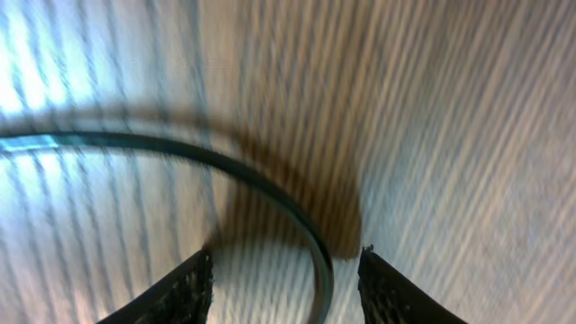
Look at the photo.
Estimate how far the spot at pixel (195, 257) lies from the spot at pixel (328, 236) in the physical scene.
4.3cm
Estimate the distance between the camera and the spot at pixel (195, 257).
8.5cm
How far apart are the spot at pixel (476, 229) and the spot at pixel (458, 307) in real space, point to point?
3.9cm
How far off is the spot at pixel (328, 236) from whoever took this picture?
9.8cm
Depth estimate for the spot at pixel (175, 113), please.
7.6cm
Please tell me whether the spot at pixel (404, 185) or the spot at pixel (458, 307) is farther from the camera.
the spot at pixel (458, 307)
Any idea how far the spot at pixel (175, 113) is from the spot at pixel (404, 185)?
7.3cm
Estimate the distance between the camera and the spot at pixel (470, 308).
12.3cm
